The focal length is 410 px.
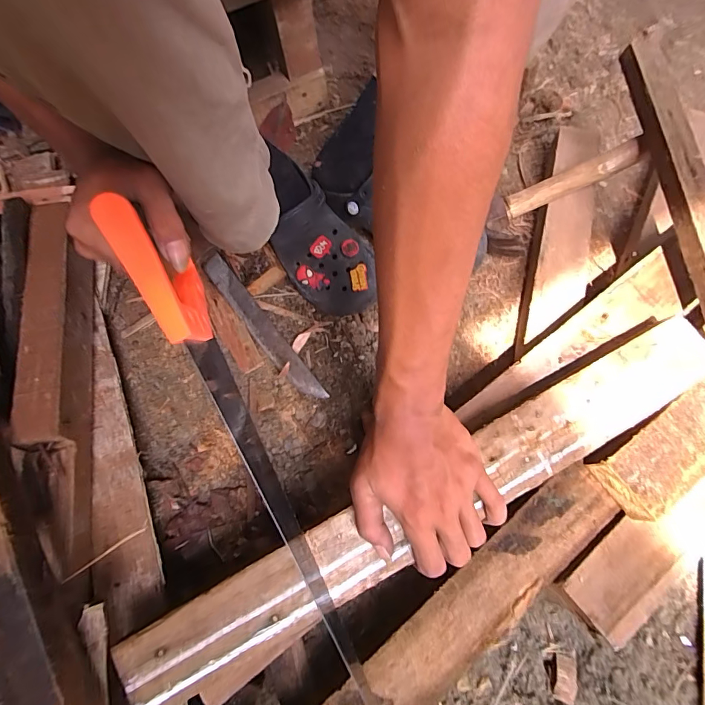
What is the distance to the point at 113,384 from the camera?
0.466 meters

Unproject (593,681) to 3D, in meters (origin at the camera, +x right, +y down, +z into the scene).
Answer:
(0.234, 0.319, 0.402)

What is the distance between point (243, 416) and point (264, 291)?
0.557 ft

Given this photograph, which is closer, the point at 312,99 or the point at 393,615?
the point at 393,615

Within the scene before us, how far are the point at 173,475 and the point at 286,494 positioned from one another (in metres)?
0.127

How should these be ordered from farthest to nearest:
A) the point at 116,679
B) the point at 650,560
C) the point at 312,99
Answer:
the point at 312,99 > the point at 650,560 > the point at 116,679

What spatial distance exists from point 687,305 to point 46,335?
0.646 metres

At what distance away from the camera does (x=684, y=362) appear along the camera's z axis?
364 mm

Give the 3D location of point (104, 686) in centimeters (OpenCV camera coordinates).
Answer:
(-17.5, 23.6, 29.8)

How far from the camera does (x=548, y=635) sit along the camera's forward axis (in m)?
0.421

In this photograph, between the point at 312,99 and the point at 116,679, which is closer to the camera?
the point at 116,679

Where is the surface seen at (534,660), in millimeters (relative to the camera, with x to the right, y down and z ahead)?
(180, 304, 410)

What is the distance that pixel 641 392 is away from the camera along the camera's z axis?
1.185 ft

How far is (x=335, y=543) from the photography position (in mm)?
328

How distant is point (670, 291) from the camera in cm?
41.7

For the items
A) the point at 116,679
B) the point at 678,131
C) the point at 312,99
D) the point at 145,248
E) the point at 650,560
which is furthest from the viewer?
the point at 312,99

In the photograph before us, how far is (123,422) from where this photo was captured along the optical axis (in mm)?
446

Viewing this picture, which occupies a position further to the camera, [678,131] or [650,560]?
[678,131]

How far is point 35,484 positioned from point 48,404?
0.068 m

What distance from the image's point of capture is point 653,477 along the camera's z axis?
1.155 feet

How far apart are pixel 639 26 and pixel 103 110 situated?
0.849 metres

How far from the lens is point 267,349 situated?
1.661 feet

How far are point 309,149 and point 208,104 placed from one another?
37.8cm
